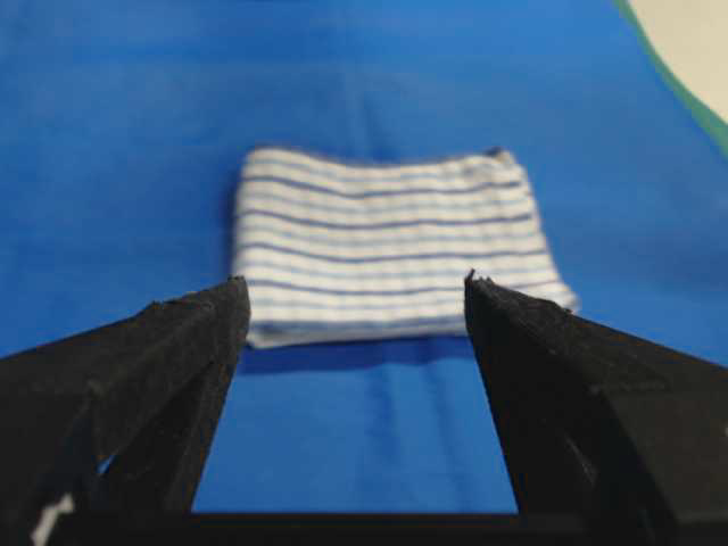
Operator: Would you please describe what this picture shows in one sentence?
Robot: A white cloth with blue stripes lies on a blue surface, with the two dark fingers of a gripper in the foreground.
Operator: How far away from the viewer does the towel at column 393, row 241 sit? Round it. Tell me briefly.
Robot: That's 42 centimeters.
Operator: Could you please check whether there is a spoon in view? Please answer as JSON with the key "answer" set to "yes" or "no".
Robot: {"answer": "no"}
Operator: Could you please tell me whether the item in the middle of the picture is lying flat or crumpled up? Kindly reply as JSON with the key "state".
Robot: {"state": "lying flat"}
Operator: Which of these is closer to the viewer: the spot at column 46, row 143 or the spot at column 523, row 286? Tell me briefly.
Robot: I'd say the spot at column 523, row 286.
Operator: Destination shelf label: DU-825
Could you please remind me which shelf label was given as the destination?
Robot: The destination shelf label is DU-825.
